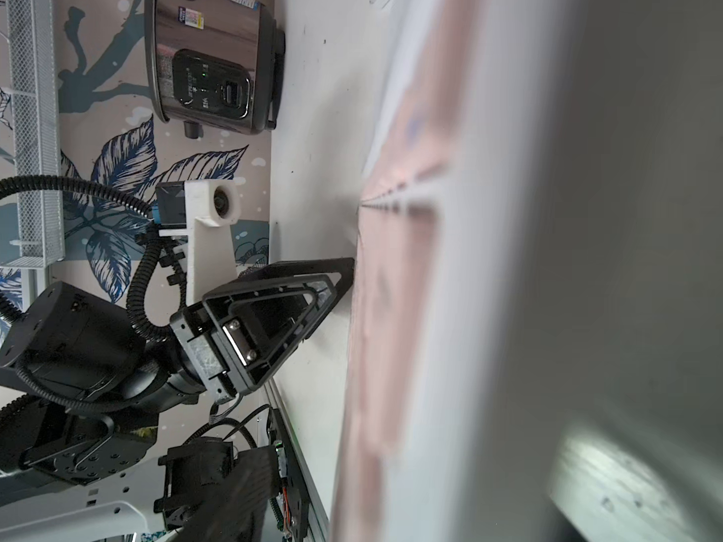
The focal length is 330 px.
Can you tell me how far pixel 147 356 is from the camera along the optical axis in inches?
9.92

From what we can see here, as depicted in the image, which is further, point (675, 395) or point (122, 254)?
point (122, 254)

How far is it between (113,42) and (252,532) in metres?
0.765

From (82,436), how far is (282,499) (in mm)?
273

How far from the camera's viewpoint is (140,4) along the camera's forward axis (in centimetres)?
59.7

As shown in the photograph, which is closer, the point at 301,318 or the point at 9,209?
the point at 301,318

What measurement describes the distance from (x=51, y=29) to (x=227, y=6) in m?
0.274

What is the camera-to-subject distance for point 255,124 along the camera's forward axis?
0.553 m

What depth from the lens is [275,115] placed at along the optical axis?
588mm

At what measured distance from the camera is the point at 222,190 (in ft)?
0.808

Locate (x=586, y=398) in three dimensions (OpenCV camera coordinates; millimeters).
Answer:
(73, 39, 105)

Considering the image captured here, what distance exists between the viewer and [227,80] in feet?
1.622

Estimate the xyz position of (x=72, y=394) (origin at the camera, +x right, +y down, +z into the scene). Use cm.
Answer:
(-19.3, 7.7, 23.4)

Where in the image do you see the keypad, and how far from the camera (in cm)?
[213,84], 49.3 cm

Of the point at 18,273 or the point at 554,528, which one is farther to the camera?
the point at 18,273

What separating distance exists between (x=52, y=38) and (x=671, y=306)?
0.776 m

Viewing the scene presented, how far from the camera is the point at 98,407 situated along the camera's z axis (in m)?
0.246

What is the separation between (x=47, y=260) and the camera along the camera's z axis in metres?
0.561
